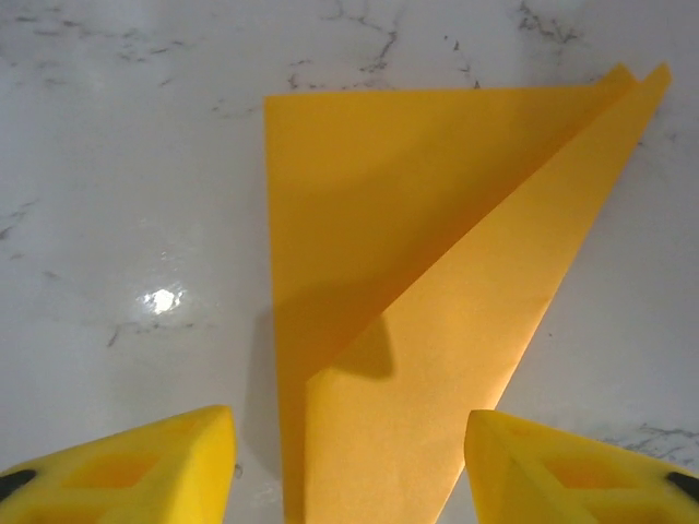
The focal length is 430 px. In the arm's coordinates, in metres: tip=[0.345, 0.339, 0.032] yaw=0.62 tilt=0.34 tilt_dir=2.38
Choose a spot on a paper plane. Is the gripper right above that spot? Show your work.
Paper plane: pixel (437, 296)
Going straight down, the gripper lands at: (357, 398)
Error right in the picture ≈ 0.021 m
Error up in the picture ≈ 0.027 m
Picture right, in the arm's axes = (cos(yaw), sin(yaw)) = (cos(0.62), sin(0.62)) = (0.814, 0.581)
Picture up, in the arm's axes = (-sin(yaw), cos(yaw)) = (-0.581, 0.814)
Move = error right × picture right + error up × picture up = 0.021 × (0.814, 0.581) + 0.027 × (-0.581, 0.814) = (0.001, 0.034) m
New position = tip + move = (0.345, 0.339) + (0.001, 0.034) = (0.346, 0.373) m
Length of the move = √(0.001² + 0.034²) = 0.034 m
Lined up (within 0.02 m)? 0.034 ≥ 0.02, so no
